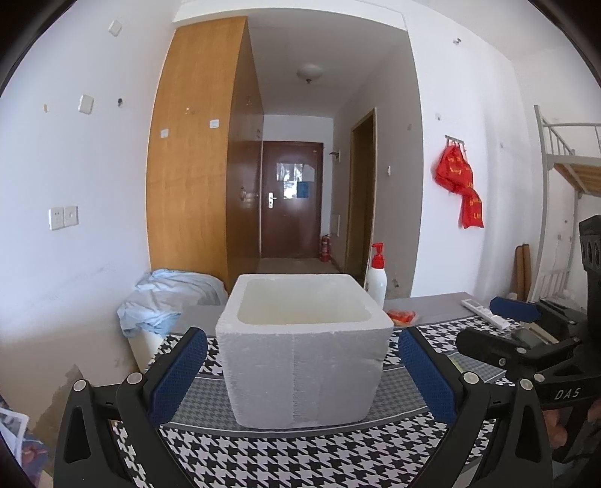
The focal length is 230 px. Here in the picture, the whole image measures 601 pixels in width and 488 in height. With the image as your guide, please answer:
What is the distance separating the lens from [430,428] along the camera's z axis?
221mm

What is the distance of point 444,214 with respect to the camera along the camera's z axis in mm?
1382

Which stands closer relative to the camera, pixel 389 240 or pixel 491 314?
pixel 491 314

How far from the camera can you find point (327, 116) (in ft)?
11.368

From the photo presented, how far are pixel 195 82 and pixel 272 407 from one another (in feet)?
5.755

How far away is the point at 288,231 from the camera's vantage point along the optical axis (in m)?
3.937

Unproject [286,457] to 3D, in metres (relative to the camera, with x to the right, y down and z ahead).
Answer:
(-0.018, 0.233, 0.201)

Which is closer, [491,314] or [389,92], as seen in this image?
[491,314]

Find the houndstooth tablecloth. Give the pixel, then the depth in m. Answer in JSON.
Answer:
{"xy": [301, 458], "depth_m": 0.200}

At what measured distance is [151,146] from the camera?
3.827 ft

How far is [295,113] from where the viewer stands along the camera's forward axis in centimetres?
334.7

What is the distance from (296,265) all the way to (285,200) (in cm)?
112.7

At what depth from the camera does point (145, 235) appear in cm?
128.5

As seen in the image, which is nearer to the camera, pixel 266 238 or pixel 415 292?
pixel 415 292

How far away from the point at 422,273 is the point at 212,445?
1602 mm

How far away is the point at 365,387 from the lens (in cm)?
23.4

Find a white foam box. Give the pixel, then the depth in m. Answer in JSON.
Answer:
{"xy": [304, 357], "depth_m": 0.210}

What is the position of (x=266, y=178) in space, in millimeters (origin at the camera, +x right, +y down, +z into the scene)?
(-603, -1387, 3672)

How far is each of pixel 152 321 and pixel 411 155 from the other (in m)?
1.922
